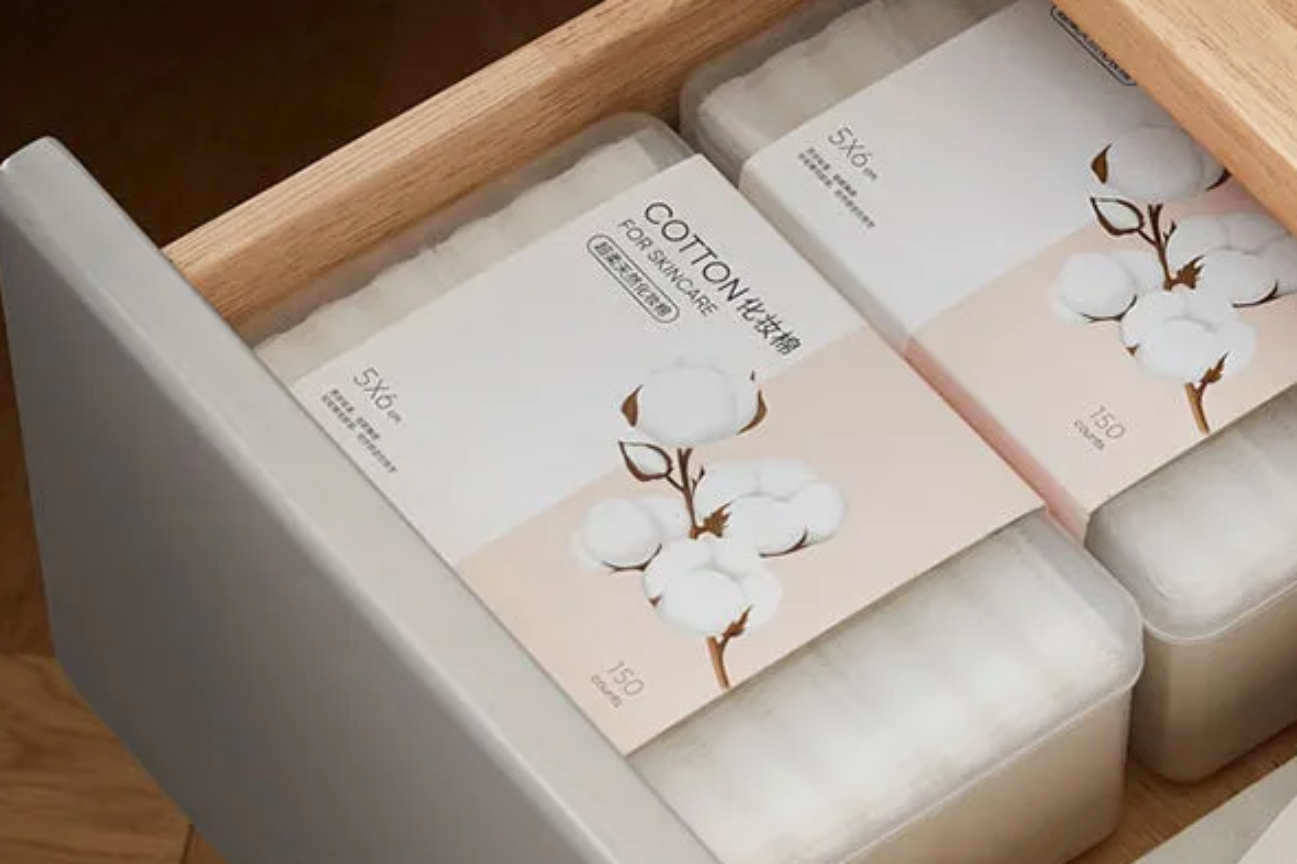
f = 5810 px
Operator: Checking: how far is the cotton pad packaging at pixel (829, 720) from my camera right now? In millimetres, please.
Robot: 1131 millimetres.
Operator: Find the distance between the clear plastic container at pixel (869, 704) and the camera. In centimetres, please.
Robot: 113.3 centimetres.
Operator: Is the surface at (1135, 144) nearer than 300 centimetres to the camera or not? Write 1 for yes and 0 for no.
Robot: 1
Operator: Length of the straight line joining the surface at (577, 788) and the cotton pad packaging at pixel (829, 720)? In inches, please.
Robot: 4.1 inches.
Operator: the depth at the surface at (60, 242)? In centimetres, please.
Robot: 110.1 centimetres.
